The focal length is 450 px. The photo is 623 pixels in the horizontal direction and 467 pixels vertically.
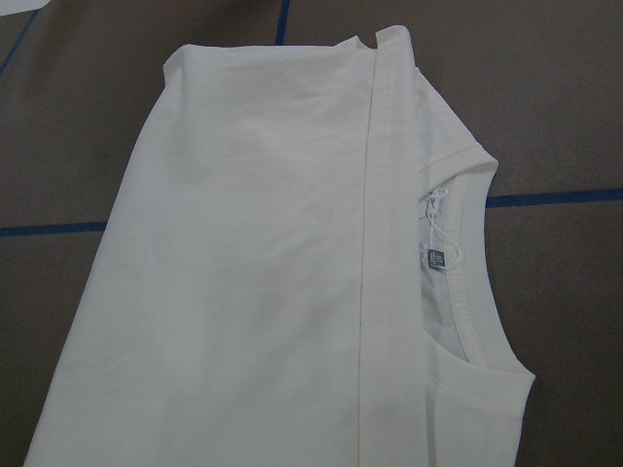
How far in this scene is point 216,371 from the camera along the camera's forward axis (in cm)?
31.6

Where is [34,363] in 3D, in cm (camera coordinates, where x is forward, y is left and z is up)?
(35.5, 22.0, -10.4)

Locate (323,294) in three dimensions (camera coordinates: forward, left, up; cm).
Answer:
(33.1, -0.8, -4.6)

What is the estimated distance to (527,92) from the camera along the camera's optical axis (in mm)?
395

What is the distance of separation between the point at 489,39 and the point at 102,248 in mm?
411

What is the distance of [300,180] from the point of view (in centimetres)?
39.2

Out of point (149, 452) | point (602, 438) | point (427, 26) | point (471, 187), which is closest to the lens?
point (602, 438)

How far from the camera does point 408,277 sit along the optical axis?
12.69 inches

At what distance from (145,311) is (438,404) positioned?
22.6 cm

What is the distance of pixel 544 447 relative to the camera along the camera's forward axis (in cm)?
25.5

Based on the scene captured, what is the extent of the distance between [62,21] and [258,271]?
53.4cm

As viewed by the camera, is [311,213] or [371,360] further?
[311,213]

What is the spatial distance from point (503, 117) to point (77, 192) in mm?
406

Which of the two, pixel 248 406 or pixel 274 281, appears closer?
pixel 248 406

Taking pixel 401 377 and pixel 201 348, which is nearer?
pixel 401 377

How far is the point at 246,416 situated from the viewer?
0.29m

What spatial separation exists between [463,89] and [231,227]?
9.62 inches

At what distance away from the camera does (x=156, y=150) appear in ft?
1.46

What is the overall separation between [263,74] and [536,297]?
327 millimetres

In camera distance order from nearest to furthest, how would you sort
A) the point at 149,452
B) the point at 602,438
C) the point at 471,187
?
the point at 602,438
the point at 149,452
the point at 471,187

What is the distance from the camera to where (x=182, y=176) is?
1.383 feet

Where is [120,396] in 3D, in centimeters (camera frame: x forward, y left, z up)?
(31.9, 13.7, -11.7)

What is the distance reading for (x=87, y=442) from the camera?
0.31 m
